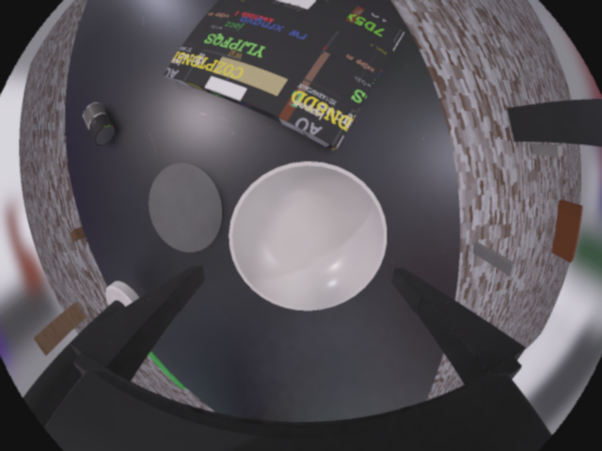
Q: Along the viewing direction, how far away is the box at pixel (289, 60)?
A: around 0.138m
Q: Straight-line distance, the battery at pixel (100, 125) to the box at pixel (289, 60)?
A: around 0.237m
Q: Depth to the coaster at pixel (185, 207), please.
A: around 0.194m
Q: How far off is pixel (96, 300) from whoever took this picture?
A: around 1.306m
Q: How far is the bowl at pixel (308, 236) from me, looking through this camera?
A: around 0.202m
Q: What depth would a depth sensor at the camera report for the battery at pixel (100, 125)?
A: around 0.140m
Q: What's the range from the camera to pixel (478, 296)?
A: around 1.228m
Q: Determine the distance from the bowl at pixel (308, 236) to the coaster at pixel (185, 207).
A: around 0.134m
